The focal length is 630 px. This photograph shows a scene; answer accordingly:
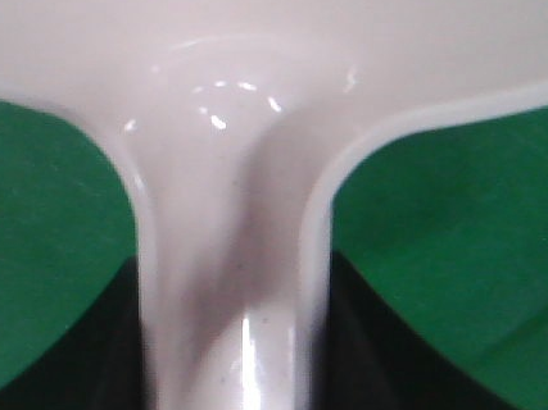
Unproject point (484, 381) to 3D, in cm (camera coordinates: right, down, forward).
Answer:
(6.8, 5.7, 21.9)

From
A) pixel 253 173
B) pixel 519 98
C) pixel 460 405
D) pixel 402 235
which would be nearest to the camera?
pixel 460 405

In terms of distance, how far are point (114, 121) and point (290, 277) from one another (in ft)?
0.13

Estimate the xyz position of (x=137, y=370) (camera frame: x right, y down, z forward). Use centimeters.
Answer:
(-1.8, 2.2, 8.8)

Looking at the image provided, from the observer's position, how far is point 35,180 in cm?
20.2

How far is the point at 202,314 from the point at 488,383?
0.15 meters

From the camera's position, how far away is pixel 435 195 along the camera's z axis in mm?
189

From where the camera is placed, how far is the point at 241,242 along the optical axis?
106mm

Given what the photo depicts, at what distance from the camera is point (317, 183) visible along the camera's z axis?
9.8 cm

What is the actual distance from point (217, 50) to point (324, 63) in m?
0.02

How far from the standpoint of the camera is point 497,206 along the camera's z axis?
0.19 meters

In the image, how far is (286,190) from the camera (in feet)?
0.34

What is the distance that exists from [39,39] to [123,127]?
2.6 centimetres

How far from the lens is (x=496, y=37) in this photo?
0.11 metres

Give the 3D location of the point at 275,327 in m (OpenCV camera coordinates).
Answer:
(0.000, 0.017, 0.093)

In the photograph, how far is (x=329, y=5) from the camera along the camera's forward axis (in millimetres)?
119

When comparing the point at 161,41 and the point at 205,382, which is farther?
the point at 161,41

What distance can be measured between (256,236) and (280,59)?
0.03 metres

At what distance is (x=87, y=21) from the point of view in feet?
0.38

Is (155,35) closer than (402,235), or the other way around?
(155,35)

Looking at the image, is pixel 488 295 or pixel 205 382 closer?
pixel 205 382

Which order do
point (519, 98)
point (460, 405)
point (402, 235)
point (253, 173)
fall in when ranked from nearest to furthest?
point (460, 405)
point (253, 173)
point (519, 98)
point (402, 235)
